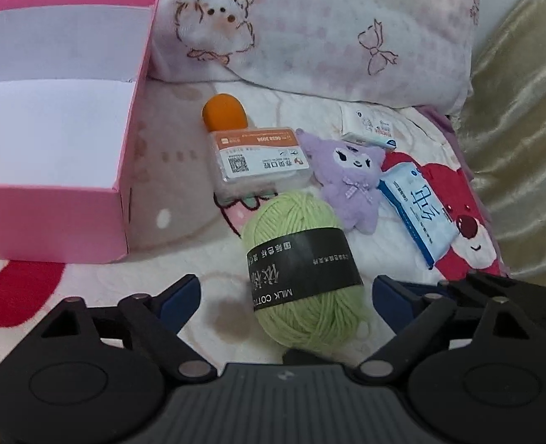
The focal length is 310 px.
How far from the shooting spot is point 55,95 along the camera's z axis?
244 mm

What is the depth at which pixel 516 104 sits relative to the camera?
0.569 meters

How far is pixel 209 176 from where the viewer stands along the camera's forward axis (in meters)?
0.276

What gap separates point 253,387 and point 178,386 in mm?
18

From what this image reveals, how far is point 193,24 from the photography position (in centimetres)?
26.4

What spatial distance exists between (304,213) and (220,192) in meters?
0.088

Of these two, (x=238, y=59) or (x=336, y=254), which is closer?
(x=336, y=254)

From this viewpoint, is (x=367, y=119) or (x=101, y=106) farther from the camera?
(x=367, y=119)

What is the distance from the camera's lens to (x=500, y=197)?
0.613 meters

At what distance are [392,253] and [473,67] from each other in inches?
28.25

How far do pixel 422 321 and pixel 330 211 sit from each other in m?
0.149

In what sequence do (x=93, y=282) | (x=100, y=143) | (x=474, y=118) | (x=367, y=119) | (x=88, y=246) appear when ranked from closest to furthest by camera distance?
(x=88, y=246)
(x=93, y=282)
(x=100, y=143)
(x=367, y=119)
(x=474, y=118)

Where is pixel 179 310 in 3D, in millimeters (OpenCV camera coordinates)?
(-39, 37, 123)

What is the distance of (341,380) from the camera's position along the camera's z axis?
0.192 ft

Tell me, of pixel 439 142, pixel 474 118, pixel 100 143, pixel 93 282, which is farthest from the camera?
pixel 474 118

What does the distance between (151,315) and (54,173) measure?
0.212 metres

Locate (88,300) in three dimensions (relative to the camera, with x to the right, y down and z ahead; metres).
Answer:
(-0.134, 0.058, 0.192)

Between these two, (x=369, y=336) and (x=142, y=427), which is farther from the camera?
(x=369, y=336)

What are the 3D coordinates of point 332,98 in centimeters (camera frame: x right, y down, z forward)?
(8.0, -16.6, 39.1)

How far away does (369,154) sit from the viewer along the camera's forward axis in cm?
32.0

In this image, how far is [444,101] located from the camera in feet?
1.430

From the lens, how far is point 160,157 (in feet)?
0.873

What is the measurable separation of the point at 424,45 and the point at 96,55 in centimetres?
42.4
